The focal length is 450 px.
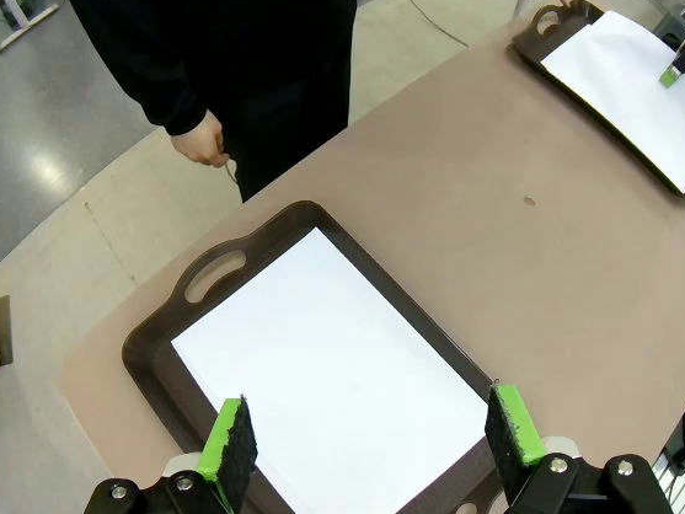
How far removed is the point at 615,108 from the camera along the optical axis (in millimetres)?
602

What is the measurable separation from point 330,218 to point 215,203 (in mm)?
1167

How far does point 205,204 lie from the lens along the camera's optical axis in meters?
1.574

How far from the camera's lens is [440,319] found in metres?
0.491

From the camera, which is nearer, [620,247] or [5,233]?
[620,247]

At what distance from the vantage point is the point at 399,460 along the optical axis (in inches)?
16.93

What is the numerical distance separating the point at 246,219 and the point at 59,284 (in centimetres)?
135.2

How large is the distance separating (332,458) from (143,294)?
293 millimetres

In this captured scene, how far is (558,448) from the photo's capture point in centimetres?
10.0

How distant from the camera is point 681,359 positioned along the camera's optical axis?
461mm

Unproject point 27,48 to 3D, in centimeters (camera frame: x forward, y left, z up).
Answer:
(203.1, 194.3, 129.6)

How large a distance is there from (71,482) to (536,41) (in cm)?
180.8

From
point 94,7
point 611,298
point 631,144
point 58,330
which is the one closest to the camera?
point 94,7

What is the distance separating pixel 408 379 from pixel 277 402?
0.143m

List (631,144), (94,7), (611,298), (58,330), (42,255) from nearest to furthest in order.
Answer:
(94,7)
(611,298)
(631,144)
(58,330)
(42,255)

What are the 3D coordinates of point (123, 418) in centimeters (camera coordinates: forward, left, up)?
(45.2, 25.6, -18.8)

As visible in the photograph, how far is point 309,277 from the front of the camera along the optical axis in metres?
0.505

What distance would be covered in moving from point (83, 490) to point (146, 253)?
2.919 feet

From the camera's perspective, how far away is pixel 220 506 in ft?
0.274

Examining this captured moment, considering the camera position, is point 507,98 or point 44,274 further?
point 44,274

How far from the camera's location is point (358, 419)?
44.7cm

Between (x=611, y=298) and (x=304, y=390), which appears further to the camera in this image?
(x=611, y=298)

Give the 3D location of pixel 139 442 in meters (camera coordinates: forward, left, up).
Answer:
(0.443, 0.233, -0.212)
